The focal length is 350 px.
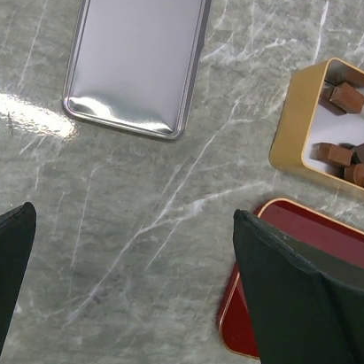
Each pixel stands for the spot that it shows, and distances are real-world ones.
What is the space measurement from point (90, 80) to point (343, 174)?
0.307m

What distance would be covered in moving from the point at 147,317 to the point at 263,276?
0.857ft

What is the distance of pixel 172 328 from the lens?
356 millimetres

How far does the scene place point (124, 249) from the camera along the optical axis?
1.091 feet

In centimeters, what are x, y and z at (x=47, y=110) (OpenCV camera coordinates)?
(-12.0, -6.4, 29.8)

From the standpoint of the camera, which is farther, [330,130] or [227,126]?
[330,130]

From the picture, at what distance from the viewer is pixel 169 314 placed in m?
0.354

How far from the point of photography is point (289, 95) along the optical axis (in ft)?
1.272

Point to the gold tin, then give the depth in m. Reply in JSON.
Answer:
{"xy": [294, 127], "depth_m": 0.365}

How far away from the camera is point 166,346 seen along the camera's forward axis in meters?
0.355

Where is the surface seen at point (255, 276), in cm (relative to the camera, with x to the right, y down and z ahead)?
(2.5, 3.2, 12.1)

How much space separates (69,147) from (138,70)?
99 mm

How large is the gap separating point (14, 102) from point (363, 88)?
368 mm

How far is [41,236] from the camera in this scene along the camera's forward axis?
0.992ft

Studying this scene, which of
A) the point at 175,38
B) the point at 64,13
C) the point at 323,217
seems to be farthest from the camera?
the point at 323,217

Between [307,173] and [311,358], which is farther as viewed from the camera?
[307,173]

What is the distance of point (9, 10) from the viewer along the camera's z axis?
28.1 centimetres

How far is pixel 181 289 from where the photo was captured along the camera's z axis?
14.07 inches
